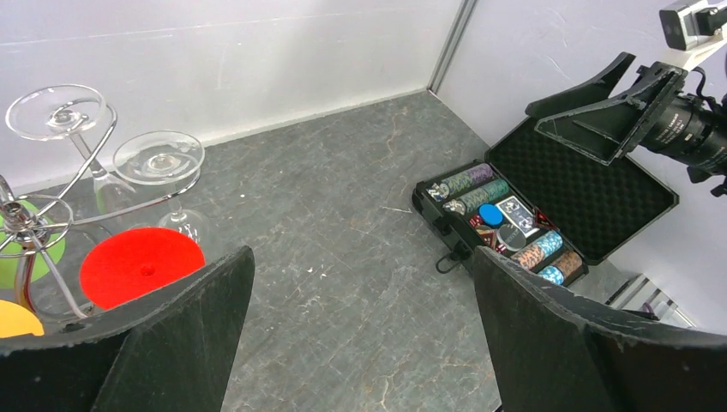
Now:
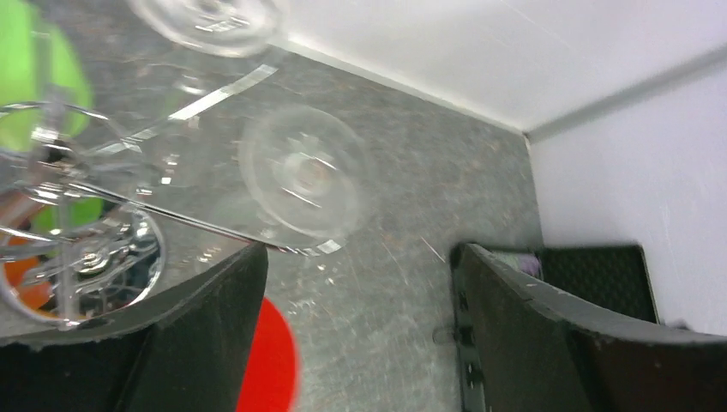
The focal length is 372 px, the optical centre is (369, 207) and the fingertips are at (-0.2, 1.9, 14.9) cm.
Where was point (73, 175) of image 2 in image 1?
[31, 224]
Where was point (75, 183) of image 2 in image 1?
[35, 228]
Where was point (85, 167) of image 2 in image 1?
[36, 220]
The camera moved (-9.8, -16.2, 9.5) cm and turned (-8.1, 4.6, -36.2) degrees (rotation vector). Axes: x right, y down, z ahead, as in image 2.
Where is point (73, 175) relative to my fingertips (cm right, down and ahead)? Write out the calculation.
Match in image 1: (31, 224)
Lens distortion: small
With the camera's turn undone = (31, 224) rotated by (8.1, -4.6, 36.2) degrees = (37, -66)
Disparity in y = -66 - 175 = -241 px
Pixels from centre = -66 - 207 = -273 px
Depth = (focal length * move down - pixels from centre * move ahead) / disparity = (372 * (-16.2) - (-273) * 9.5) / (-241) = (-6026.4 - (-2593.5)) / (-241) = -3432.9 / (-241) = 14.2 cm
Right of the camera ≈ -11.5 cm
Down from the camera ≈ -1.2 cm
From the fingertips = (right, down, depth) - fingertips = (-11.5, -1.2, 14.2) - (-0.2, 1.9, 14.9) = (-11.3, -3.1, -0.7) cm
Between the fingers? no
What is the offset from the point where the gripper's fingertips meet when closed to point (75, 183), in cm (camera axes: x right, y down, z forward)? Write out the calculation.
Match in image 1: (35, 228)
Lens distortion: small
With the camera's turn undone = (35, 228) rotated by (8.1, -4.6, 36.2) degrees = (39, -59)
Disparity in y = -59 - 183 = -242 px
Pixels from centre = -59 - 207 = -266 px
Depth = (focal length * move down - pixels from centre * move ahead) / disparity = (372 * (-16.2) - (-266) * 9.5) / (-242) = (-6026.4 - (-2527)) / (-242) = -3499.4 / (-242) = 14.5 cm
Right of the camera = (x - centre x) * depth / focal length = (75 - 369) * 14.5 / 372 = -11.5 cm
Down from the camera = (y - centre y) * depth / focal length = (183 - 207) * 14.5 / 372 = -0.9 cm
From the fingertips = (right, down, depth) - fingertips = (-11.5, -0.9, 14.5) - (-0.2, 1.9, 14.9) = (-11.3, -2.8, -0.4) cm
Between the fingers? no
